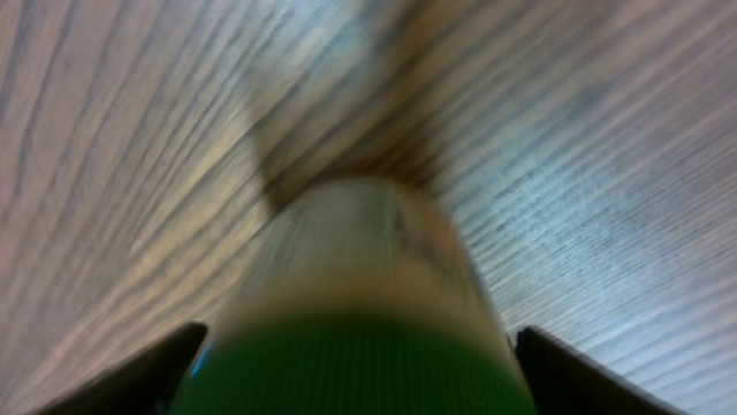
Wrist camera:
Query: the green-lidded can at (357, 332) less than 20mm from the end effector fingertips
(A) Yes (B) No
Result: (B)
